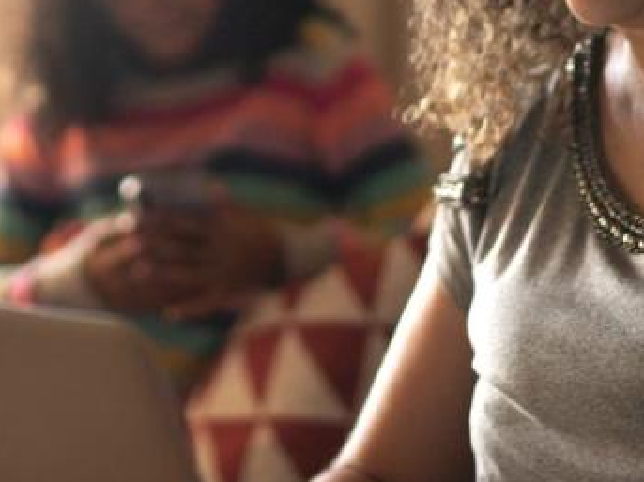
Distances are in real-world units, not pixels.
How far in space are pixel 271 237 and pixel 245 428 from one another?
31 centimetres

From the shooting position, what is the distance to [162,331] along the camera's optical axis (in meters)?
2.20

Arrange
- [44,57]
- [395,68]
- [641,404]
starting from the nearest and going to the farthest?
[641,404] < [44,57] < [395,68]

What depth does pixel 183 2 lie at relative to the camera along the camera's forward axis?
96.7 inches

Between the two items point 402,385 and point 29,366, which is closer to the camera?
point 29,366

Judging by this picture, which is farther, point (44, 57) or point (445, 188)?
point (44, 57)

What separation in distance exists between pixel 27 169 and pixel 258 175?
0.30 meters

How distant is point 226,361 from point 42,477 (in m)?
1.07

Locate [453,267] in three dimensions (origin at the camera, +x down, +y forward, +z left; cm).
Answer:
(2, 138, -9)

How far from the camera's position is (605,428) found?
1.19m

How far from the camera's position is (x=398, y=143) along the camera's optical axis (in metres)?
2.38

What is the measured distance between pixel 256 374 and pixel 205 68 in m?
0.59

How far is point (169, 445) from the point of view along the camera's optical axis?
910mm

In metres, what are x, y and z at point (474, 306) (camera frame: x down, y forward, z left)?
(0.04, 1.33, -0.10)

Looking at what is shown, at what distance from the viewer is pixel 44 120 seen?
2.47 metres

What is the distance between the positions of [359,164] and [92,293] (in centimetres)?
37

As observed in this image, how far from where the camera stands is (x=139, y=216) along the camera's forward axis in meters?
2.12

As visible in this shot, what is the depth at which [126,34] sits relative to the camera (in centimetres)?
246

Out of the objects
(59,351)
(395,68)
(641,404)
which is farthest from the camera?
(395,68)

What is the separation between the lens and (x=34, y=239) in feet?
8.02

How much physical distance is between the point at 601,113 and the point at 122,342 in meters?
0.52

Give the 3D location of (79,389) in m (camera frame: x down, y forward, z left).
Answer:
(0.07, 0.92, 0.11)
